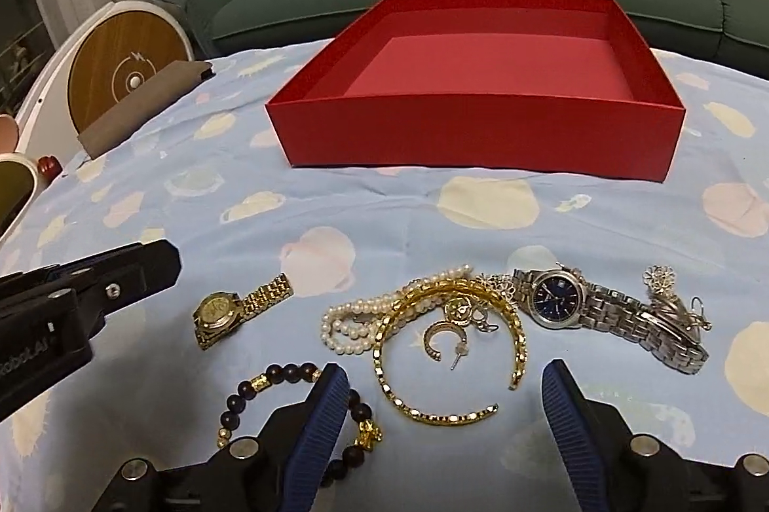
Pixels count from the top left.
In the picture, if the gold watch slid a little to the right, would the sideways gap between the gold watch and the gold cuff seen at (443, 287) widen?

No

If sunlight bounced off a mirror at the gold watch and landed on the gold cuff, which way in the frame would the reflected light travel, left or right?

Right

